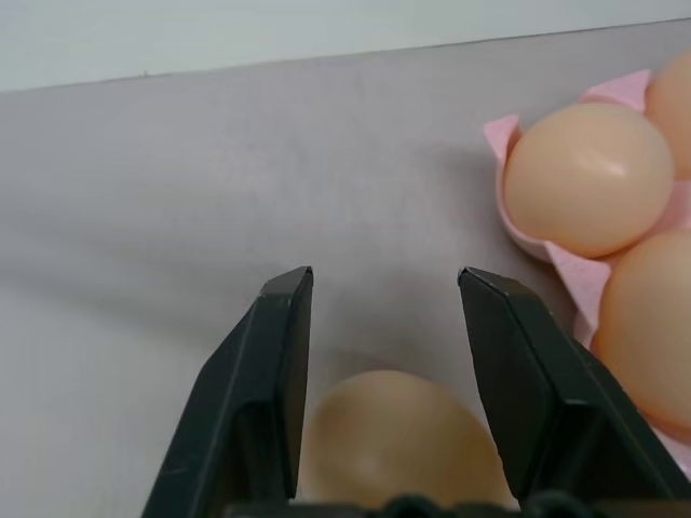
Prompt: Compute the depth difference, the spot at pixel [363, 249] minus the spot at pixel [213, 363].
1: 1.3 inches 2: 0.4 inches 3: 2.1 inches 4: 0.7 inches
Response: 3

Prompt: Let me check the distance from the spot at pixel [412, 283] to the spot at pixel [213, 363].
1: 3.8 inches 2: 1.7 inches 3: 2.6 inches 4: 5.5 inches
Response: 3

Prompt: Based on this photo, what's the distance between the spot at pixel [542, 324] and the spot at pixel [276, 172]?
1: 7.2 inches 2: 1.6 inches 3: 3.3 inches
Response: 3

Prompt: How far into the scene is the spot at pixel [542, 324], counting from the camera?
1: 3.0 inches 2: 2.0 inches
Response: 1

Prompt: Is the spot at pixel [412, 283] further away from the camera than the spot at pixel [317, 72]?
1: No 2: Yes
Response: 1

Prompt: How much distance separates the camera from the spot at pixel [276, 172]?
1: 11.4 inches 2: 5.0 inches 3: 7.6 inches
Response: 2

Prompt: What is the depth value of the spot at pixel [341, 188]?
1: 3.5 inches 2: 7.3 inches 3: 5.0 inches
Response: 3

